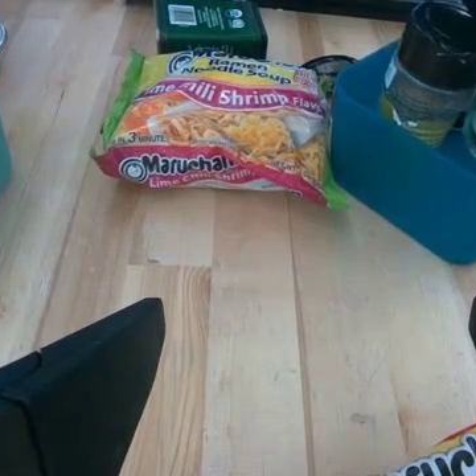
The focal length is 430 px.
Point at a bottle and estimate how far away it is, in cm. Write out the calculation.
Position in the image: (431, 73)
Edge pixels: (399, 46), (474, 93)
Size in the image = √((474 − 399)² + (93 − 46)²) = 89 px
Real size ≈ 4.4 cm
Distance from the camera = focal length × real size / size in the image = 430 × 4.4 / 89 = 21.3 cm
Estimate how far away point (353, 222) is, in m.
0.261
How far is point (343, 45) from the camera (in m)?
0.384
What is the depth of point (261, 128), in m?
0.242
